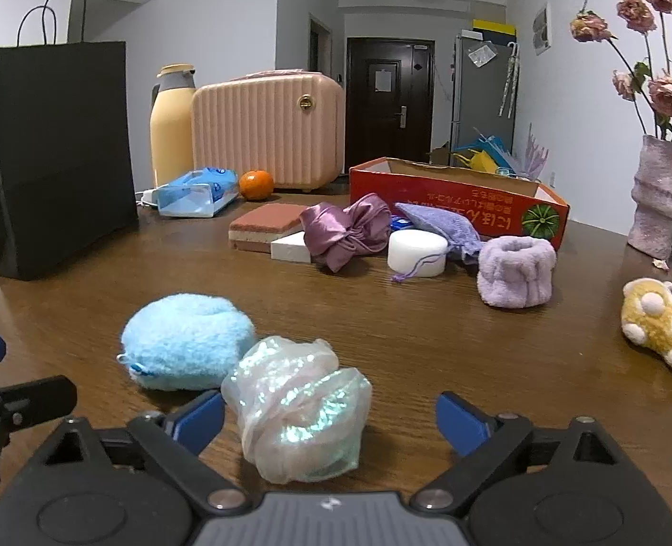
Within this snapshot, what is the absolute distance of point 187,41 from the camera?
2.528 meters

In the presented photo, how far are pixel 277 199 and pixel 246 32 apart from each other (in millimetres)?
2698

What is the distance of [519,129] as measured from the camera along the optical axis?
244.9 centimetres

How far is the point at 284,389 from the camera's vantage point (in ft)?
0.434

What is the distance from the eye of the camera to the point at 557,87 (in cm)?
156.8

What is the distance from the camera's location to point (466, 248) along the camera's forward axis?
0.343 metres

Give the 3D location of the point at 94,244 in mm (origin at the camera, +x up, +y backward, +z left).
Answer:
(53, -442, 360)

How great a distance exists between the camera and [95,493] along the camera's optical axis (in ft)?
0.144

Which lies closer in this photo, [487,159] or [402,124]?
[487,159]

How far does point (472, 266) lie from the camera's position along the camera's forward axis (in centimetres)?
37.2

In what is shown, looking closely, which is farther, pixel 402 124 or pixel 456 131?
pixel 402 124

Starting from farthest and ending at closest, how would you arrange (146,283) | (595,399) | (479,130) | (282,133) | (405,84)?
(405,84)
(479,130)
(282,133)
(146,283)
(595,399)

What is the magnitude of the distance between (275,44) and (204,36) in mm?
702

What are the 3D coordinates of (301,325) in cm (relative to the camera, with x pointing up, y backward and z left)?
(-3.9, -26.1, 2.6)

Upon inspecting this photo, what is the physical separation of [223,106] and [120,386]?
1.989 ft

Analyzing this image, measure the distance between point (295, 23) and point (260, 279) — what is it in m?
3.346

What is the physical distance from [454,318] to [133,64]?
3920mm

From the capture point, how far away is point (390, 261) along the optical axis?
35.6cm

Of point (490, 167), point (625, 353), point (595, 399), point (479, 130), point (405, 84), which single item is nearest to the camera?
point (595, 399)

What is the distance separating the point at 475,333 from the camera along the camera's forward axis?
25.6cm

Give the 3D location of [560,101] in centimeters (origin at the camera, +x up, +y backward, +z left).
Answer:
(100.2, -152.6, -124.9)

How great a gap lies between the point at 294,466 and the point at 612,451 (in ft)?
0.385

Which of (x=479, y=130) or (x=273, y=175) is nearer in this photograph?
(x=273, y=175)
